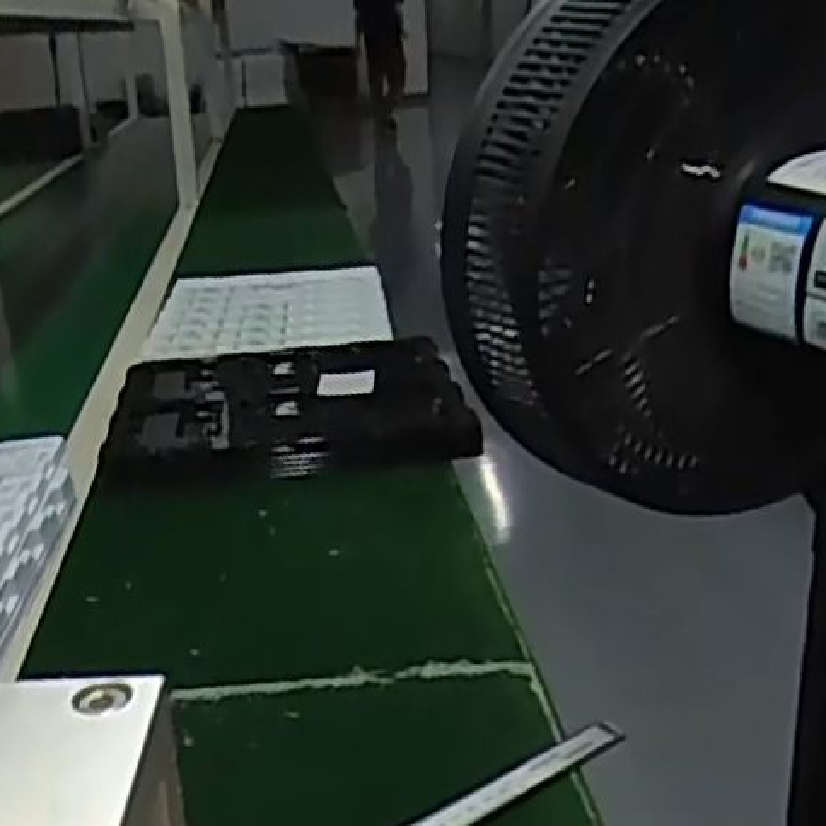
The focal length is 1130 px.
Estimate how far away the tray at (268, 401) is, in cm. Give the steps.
Edge pixels: (99, 454), (479, 419)
Real span ≈ 35.0 cm
Span in pixels = √((479 - 99)² + (454 - 419)²) = 382 px
Depth = focal length × real span / span in pixels = 1130 × 35.0 / 382 = 103.5 cm
